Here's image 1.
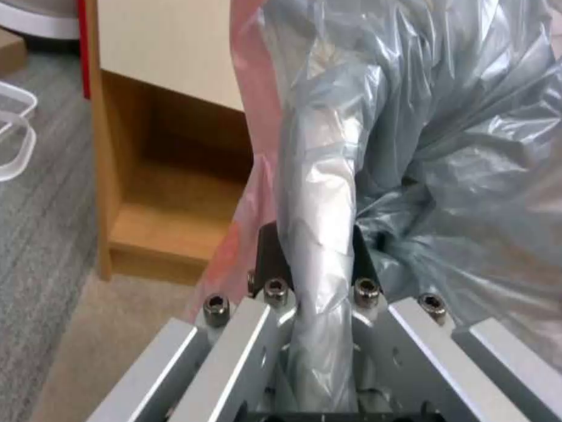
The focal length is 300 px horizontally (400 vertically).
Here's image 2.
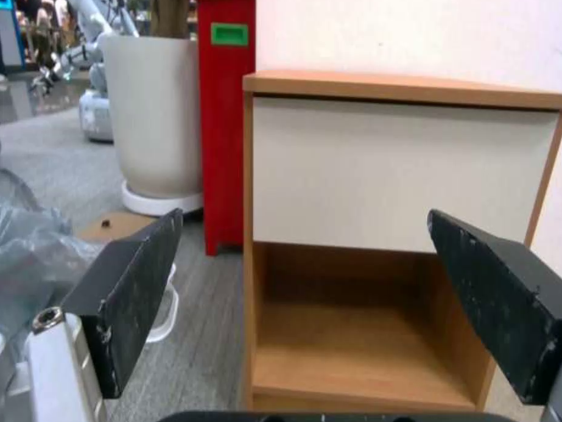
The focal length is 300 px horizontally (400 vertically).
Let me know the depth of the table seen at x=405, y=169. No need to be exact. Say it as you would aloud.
Thirty-seven centimetres
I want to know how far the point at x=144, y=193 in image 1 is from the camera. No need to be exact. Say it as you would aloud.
Fifty-three centimetres
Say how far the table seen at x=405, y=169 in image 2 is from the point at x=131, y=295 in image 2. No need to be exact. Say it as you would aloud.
Thirty-five centimetres
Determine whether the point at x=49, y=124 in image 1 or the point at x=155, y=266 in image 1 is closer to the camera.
The point at x=155, y=266 in image 1
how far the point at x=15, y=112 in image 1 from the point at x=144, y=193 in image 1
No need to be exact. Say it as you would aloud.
Forty centimetres
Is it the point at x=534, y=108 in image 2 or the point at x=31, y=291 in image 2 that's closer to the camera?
The point at x=534, y=108 in image 2
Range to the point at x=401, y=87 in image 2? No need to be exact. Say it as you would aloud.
Thirty-four centimetres
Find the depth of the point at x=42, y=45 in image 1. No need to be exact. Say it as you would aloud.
Eighty-six centimetres
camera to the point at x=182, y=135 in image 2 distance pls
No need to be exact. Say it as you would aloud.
Ninety-six centimetres
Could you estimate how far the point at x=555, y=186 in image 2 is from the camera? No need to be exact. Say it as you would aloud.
Seventy-one centimetres
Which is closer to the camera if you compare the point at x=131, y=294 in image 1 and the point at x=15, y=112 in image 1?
The point at x=131, y=294 in image 1
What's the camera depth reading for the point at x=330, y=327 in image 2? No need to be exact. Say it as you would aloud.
Sixty-two centimetres
